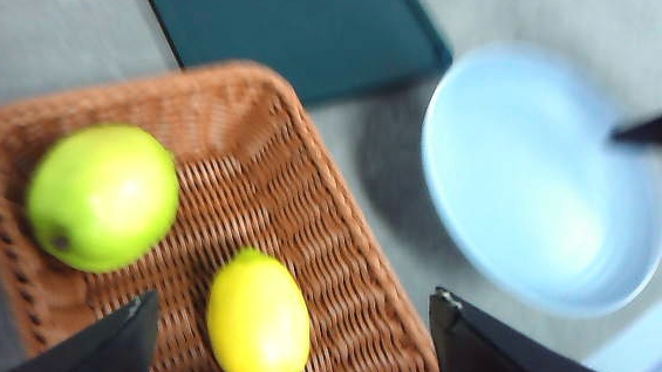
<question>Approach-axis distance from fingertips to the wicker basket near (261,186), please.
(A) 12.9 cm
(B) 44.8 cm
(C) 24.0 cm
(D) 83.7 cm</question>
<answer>C</answer>
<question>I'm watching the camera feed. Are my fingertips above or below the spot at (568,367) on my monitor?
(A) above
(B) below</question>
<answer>A</answer>
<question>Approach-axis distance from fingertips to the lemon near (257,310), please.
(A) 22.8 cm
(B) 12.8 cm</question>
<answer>B</answer>
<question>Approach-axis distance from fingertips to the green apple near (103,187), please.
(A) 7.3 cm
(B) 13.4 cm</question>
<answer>B</answer>
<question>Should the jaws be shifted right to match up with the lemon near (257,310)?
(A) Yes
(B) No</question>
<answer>B</answer>
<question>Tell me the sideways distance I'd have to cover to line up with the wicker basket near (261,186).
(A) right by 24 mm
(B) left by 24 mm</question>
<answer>B</answer>
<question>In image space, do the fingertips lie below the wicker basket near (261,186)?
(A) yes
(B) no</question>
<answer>A</answer>
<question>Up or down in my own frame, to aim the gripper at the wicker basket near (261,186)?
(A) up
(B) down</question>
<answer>B</answer>
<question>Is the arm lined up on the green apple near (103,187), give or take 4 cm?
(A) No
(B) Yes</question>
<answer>A</answer>
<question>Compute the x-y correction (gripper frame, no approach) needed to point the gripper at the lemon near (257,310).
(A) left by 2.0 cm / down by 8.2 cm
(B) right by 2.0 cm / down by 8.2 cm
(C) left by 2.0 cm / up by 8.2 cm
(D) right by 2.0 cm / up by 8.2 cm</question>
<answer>A</answer>
